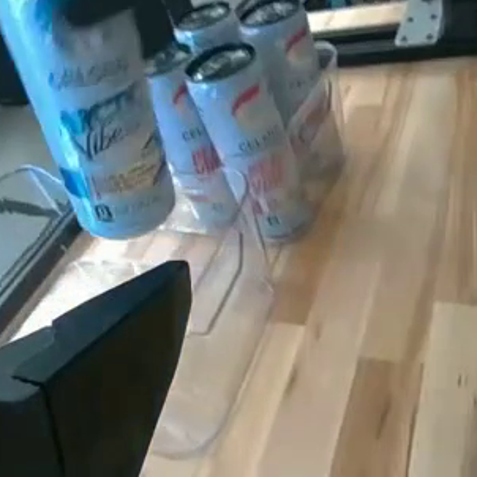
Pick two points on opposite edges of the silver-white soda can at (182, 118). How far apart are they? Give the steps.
True span ≈ 16.0 cm
Edge pixels: (161, 51), (215, 224)
Span in the image = √((215 - 161)² + (224 - 51)²) = 181 px
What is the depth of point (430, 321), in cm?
34.8
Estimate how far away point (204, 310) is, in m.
0.407
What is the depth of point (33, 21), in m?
0.204
